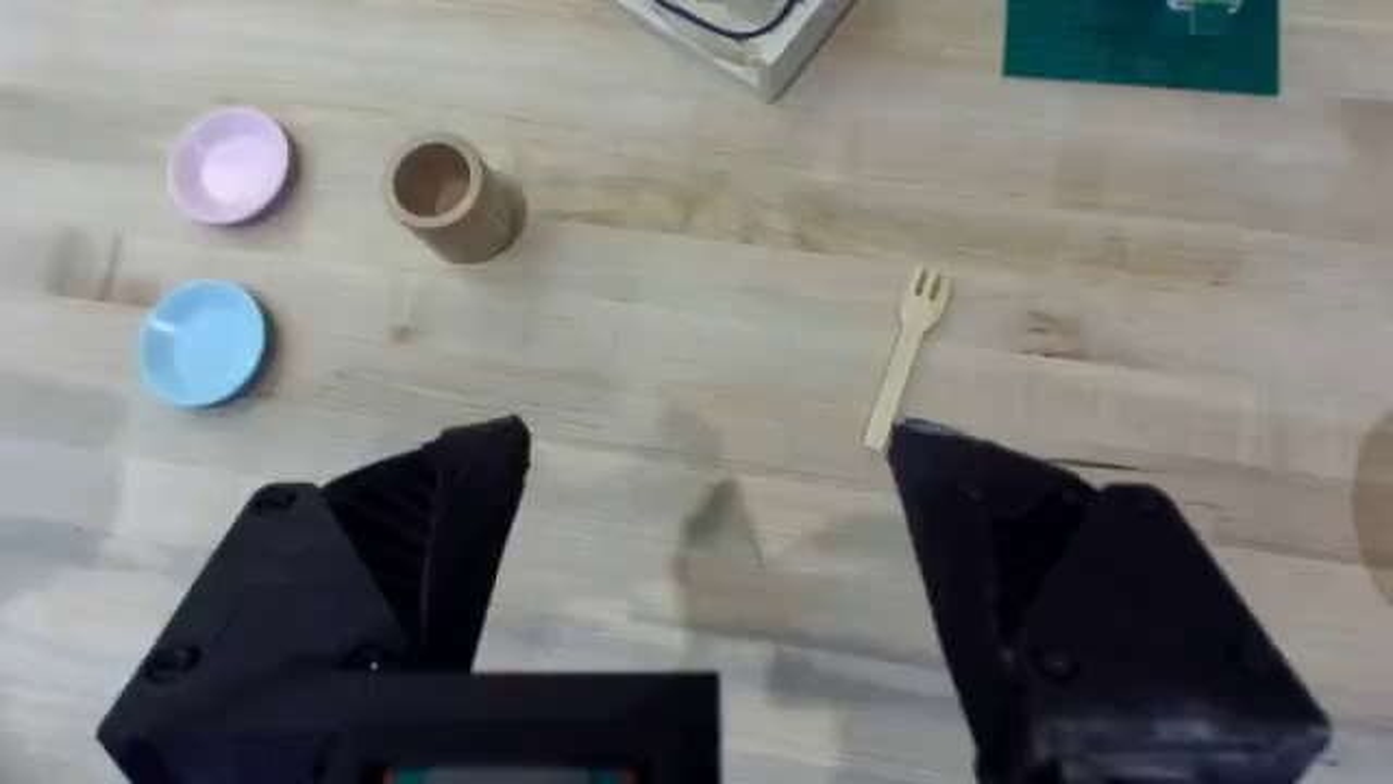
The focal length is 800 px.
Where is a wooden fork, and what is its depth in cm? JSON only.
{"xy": [900, 351], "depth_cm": 45.8}
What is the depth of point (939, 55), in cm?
49.6
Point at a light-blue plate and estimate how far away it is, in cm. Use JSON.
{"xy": [203, 343], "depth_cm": 48.8}
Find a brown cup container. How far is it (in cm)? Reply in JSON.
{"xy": [447, 192], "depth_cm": 47.4}
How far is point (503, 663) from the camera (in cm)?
44.4
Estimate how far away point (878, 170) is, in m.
0.48
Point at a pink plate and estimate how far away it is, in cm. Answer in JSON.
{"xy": [227, 166], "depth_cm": 51.1}
